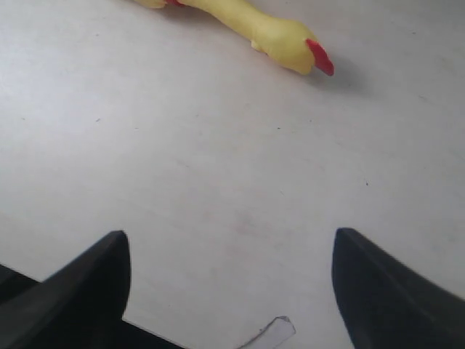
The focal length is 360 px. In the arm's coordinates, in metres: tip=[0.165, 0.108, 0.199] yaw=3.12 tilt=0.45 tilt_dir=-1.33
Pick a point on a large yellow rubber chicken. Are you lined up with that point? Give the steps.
Large yellow rubber chicken: pixel (286, 40)
Going straight down, the gripper lands at: (254, 212)
Gap right in the image ≈ 0.026 m
Gap up in the image ≈ 0.143 m
Image right, in the arm's axes = (cos(yaw), sin(yaw)) = (cos(3.12), sin(3.12)) = (-1.000, 0.022)
Image up, in the arm's axes = (-sin(yaw), cos(yaw)) = (-0.022, -1.000)
Move = gap right × image right + gap up × image up = 0.026 × (-1.000, 0.022) + 0.143 × (-0.022, -1.000) = (-0.029, -0.142) m
New position = tip + move = (0.165, 0.108) + (-0.029, -0.142) = (0.136, -0.034) m
Distance to move = √((-0.029)² + (-0.142)²) = 0.145 m
Lined up (within 0.02 m)? 0.145 ≥ 0.02, so no
